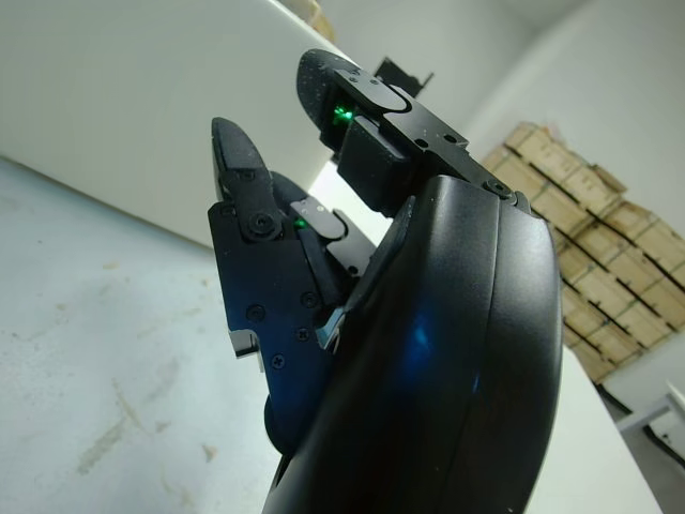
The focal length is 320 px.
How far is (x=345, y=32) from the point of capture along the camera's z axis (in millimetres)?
3868

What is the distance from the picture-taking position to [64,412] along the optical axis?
0.123m

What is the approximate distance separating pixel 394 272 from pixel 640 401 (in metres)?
3.600

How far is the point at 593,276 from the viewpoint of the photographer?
247.3 centimetres

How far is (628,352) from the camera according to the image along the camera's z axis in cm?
241.5

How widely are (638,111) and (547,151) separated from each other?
73.7 cm

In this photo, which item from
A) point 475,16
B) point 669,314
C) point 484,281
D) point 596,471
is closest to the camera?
point 484,281

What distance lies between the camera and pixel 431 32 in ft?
11.640

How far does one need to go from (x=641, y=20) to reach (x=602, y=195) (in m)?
1.432

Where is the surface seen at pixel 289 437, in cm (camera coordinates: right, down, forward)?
(-0.9, 3.7, 6.5)

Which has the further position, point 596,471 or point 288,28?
point 596,471

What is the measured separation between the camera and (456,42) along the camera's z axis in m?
3.479

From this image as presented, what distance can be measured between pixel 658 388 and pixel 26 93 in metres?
3.668

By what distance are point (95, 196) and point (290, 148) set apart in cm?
12.8

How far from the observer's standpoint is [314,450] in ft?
0.186

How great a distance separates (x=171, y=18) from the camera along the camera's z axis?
0.518 ft

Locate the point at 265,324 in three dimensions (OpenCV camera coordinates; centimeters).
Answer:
(-1.5, 1.6, 7.3)

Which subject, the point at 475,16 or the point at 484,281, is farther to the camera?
the point at 475,16

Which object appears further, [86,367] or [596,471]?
[596,471]

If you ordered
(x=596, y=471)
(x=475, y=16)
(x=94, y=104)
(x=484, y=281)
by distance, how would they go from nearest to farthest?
(x=484, y=281)
(x=94, y=104)
(x=596, y=471)
(x=475, y=16)

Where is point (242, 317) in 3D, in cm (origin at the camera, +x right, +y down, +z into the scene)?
(-2.0, 1.4, 7.3)

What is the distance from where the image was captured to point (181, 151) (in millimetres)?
196
